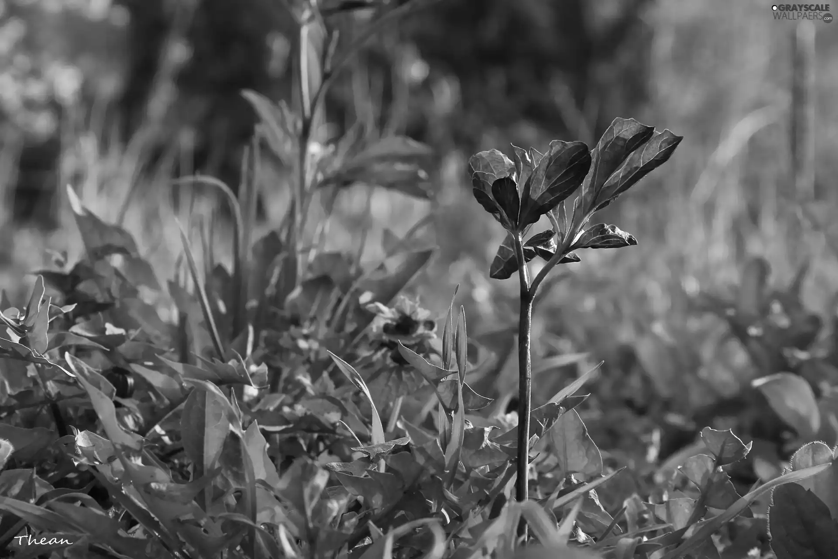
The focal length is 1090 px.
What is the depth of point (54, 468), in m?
0.463
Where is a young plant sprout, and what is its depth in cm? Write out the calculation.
Pixel: (565, 232)
Edges: (519, 500), (619, 118)
Apparent span = √((619 - 519)² + (500 - 118)²) = 395 px
True span ≈ 14.0 cm
Depth = focal length × true span / apparent span = 1090 × 14.0 / 395 = 38.6 cm
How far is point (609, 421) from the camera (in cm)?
62.6
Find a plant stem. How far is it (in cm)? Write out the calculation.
Pixel: (523, 376)
Edges: (523, 238), (523, 535)
Apparent span = 535 - 238 = 297 px
True span ≈ 10.5 cm
Depth = focal length × true span / apparent span = 1090 × 10.5 / 297 = 38.5 cm
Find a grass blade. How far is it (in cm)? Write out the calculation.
Pixel: (201, 297)
Edges: (179, 223), (221, 359)
Apparent span = √((221 - 179)² + (359 - 223)²) = 142 px
True span ≈ 6.5 cm
Depth = focal length × true span / apparent span = 1090 × 6.5 / 142 = 49.9 cm
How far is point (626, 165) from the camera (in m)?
0.390
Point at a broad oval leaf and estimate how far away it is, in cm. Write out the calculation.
Pixel: (389, 167)
Edges: (320, 182), (431, 163)
Apparent span = √((431 - 320)² + (182 - 163)²) = 113 px
True span ≈ 6.0 cm
Depth = focal length × true span / apparent span = 1090 × 6.0 / 113 = 57.9 cm
